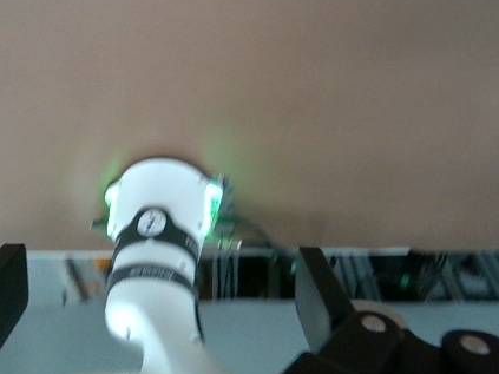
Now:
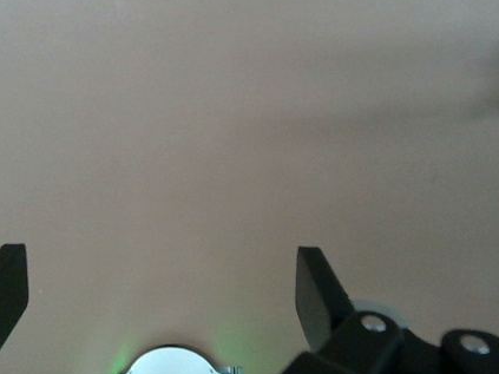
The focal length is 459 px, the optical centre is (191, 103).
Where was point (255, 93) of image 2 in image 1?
out of view
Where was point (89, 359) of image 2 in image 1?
[80, 168]
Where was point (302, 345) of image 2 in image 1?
[293, 155]
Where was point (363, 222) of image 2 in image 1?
[373, 33]
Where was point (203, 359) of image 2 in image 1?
[193, 168]
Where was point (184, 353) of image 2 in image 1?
[174, 163]
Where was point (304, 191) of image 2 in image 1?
out of view
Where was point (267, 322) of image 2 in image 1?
[258, 135]
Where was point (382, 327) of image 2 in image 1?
on the gripper
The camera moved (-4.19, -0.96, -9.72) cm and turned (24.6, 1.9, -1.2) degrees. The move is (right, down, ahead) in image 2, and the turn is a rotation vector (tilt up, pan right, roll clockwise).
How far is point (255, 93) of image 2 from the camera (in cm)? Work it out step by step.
Same point in image 1: out of view, so can't triangulate
Estimated depth ≈ 60.5 cm
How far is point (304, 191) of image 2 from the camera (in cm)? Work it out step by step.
Same point in image 1: out of view, so can't triangulate
Estimated depth ≈ 62.9 cm
